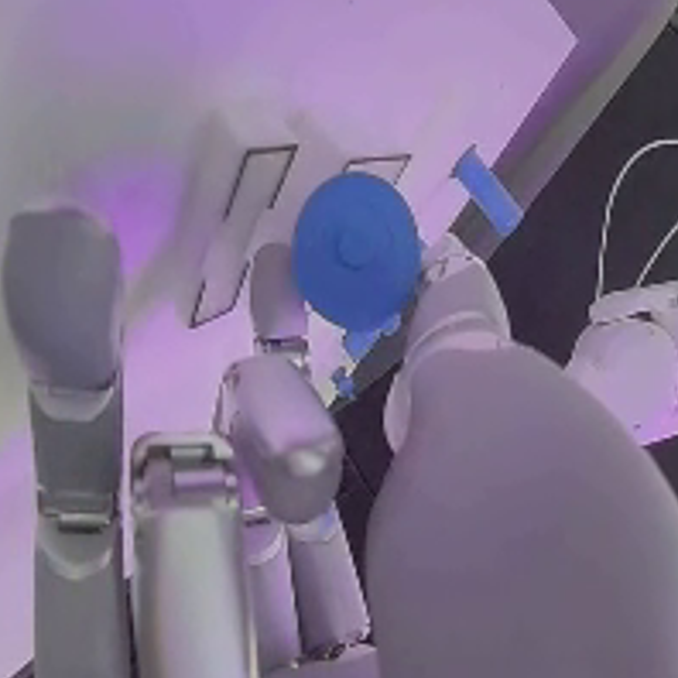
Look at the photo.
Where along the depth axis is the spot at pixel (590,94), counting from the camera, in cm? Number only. 42.8
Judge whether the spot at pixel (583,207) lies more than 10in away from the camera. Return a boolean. true
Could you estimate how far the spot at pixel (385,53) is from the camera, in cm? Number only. 13.6
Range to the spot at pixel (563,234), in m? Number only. 0.693
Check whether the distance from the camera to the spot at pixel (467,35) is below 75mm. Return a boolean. false
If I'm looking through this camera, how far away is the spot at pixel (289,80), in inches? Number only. 4.5
